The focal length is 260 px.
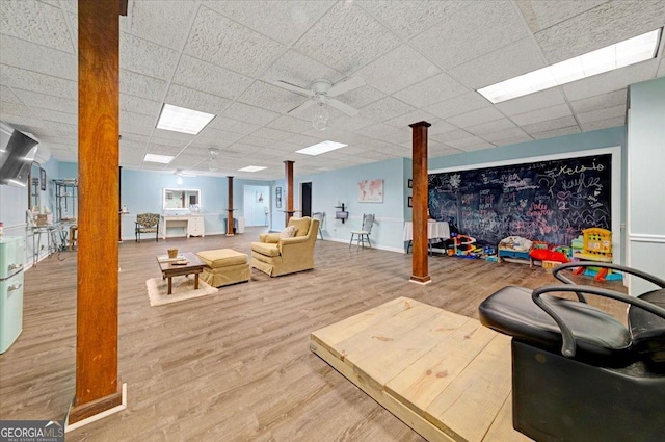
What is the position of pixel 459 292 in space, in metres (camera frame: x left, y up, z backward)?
(-1.71, -0.96, -3.45)

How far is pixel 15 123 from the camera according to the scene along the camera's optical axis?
381cm

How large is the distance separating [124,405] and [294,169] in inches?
297

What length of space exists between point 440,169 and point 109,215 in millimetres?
6692

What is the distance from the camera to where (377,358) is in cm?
177

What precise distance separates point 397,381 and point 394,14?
93.3 inches

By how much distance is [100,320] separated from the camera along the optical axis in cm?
140

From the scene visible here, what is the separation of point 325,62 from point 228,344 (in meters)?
2.61

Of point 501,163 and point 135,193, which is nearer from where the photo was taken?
point 501,163

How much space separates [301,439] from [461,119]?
418cm

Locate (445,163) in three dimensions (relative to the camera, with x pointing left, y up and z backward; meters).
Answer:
(-2.87, 1.46, -6.55)

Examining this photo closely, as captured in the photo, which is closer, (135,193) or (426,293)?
(426,293)

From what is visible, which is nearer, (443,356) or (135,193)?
(443,356)

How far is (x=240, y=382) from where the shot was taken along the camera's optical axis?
1.69m

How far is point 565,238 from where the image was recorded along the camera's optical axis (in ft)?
16.0

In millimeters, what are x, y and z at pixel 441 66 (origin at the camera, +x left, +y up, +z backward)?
(-1014, 1446, -2398)

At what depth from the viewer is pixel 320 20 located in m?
1.81

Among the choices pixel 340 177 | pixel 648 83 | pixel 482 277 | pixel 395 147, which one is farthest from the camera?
pixel 340 177

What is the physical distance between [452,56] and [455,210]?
4.82 meters

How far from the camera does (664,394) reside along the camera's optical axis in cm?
85

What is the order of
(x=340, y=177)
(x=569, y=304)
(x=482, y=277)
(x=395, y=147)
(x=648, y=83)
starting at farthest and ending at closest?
(x=340, y=177) > (x=395, y=147) > (x=482, y=277) > (x=648, y=83) > (x=569, y=304)

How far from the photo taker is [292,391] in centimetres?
160

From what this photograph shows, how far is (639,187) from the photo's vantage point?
9.00 ft
